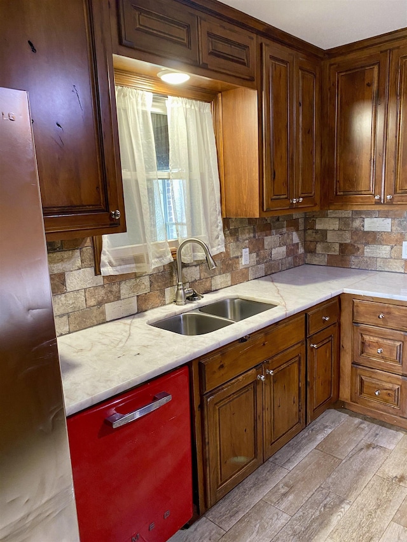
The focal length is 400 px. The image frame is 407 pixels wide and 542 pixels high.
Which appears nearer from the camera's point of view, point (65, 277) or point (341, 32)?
point (65, 277)

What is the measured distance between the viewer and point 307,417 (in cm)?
250

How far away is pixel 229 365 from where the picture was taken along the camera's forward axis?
1871mm

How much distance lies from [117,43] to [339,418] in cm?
254

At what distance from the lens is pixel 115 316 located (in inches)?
82.9

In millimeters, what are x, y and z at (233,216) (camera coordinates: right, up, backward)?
(194, 347, -2598)

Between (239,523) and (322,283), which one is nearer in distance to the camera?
(239,523)

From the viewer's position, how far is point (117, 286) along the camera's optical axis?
2.10 m

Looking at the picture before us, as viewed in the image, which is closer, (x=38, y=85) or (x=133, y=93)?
(x=38, y=85)

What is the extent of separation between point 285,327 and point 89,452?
48.6 inches

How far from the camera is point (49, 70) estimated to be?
4.51 ft

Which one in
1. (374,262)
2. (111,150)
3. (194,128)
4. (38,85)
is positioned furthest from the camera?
(374,262)

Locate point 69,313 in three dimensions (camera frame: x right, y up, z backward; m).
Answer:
(-0.63, -0.20, -1.91)

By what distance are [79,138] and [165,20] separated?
744 mm

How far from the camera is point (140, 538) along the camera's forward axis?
1.54m

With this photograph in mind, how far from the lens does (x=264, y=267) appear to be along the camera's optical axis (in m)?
3.03

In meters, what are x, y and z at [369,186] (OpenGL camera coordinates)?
(1.14, 0.58, -2.78)

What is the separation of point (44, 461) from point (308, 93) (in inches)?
104

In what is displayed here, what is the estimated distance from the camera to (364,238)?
3.11 metres

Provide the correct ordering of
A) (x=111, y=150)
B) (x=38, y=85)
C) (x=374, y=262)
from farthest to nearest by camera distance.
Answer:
(x=374, y=262)
(x=111, y=150)
(x=38, y=85)

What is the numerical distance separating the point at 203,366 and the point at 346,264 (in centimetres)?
195

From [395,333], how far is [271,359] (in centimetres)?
88

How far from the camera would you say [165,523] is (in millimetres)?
1642
